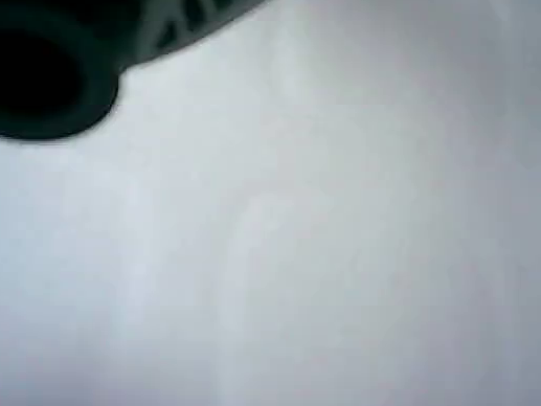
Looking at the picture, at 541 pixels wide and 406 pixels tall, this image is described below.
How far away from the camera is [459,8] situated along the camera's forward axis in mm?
165

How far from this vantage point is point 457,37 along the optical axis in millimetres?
170

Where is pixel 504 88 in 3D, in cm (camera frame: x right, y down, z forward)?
(8.7, -4.3, 17.7)

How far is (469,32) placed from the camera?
0.554 ft

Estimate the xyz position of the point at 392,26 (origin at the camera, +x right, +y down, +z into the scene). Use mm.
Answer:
(44, -63, 169)

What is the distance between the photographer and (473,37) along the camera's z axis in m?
0.170

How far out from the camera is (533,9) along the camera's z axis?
0.538 ft

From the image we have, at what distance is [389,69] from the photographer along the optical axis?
176 mm

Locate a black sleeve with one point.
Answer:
[21,80]

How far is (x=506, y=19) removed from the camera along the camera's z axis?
166mm

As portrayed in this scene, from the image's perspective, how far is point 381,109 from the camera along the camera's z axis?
183 mm
